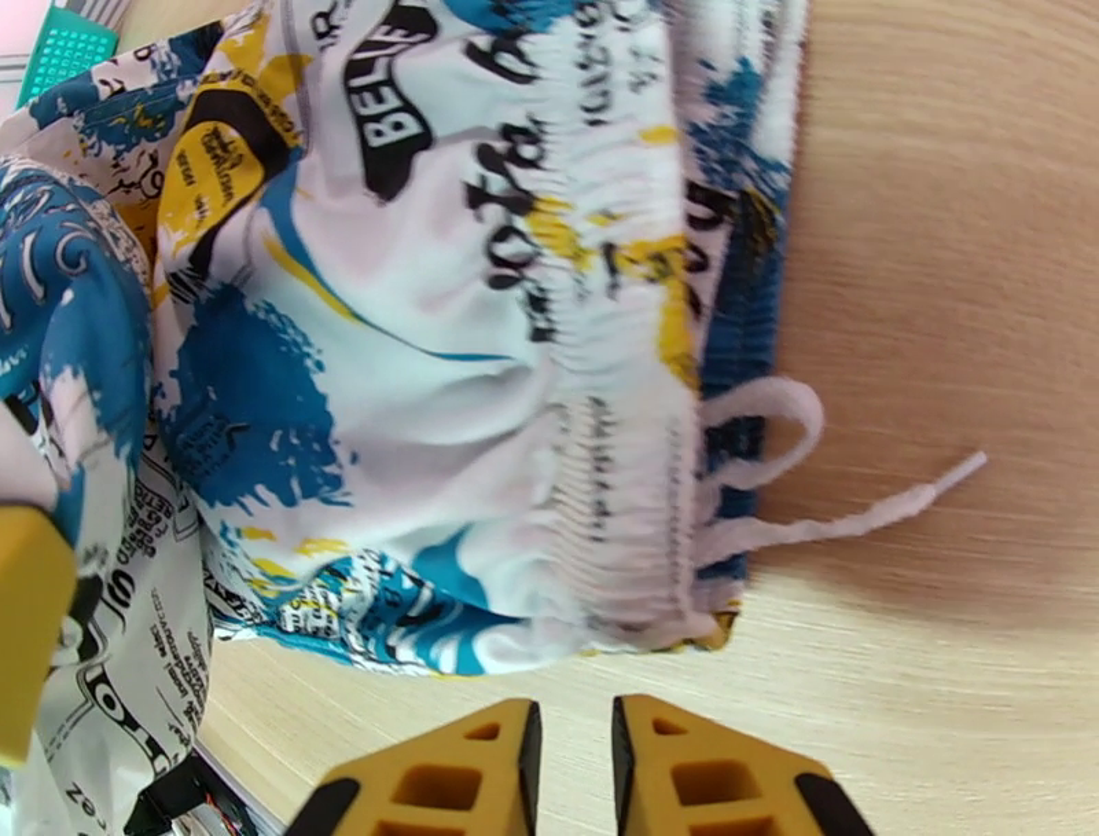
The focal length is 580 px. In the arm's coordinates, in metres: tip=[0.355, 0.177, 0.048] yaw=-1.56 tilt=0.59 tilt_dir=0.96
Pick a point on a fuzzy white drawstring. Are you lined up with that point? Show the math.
Fuzzy white drawstring: at (827, 530)
Going straight down, the gripper lands at: (666, 624)
Error right in the picture ≈ 0.034 m
Error up in the picture ≈ 0.027 m
Picture right, in the arm's axes = (cos(yaw), sin(yaw)) = (cos(-1.56), sin(-1.56)) = (0.011, -1.000)
Picture up, in the arm's axes = (-sin(yaw), cos(yaw)) = (1.000, 0.011)
Move = error right × picture right + error up × picture up = 0.034 × (0.011, -1.000) + 0.027 × (1.000, 0.011) = (0.027, -0.034) m
Goal = tip + move = (0.355, 0.177) + (0.027, -0.034) = (0.382, 0.143) m
Distance to move = √(0.027² + (-0.034)²) = 0.043 m
Lined up (within 0.02 m)? 0.043 ≥ 0.02, so no
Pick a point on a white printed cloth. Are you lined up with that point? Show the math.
White printed cloth: at (411, 345)
Going straight down, the gripper lands at: (666, 624)
Error right in the picture ≈ -0.036 m
Error up in the picture ≈ 0.062 m
Picture right, in the arm's axes = (cos(yaw), sin(yaw)) = (cos(-1.56), sin(-1.56)) = (0.011, -1.000)
Picture up, in the arm's axes = (-sin(yaw), cos(yaw)) = (1.000, 0.011)
Move = error right × picture right + error up × picture up = -0.036 × (0.011, -1.000) + 0.062 × (1.000, 0.011) = (0.062, 0.037) m
Goal = tip + move = (0.355, 0.177) + (0.062, 0.037) = (0.417, 0.214) m
Distance to move = √(0.062² + 0.037²) = 0.072 m
Lined up (within 0.02 m)? 0.072 ≥ 0.02, so no
